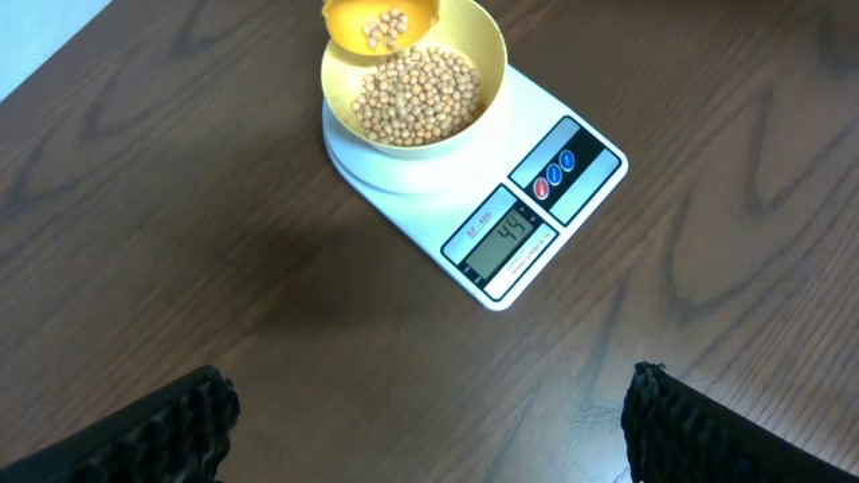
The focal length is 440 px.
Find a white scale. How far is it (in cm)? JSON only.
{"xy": [490, 203], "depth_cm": 31.3}
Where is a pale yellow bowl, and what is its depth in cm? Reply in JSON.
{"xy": [466, 31], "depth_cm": 30.3}
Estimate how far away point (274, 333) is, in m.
0.325
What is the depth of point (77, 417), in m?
0.323
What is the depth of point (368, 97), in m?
0.313
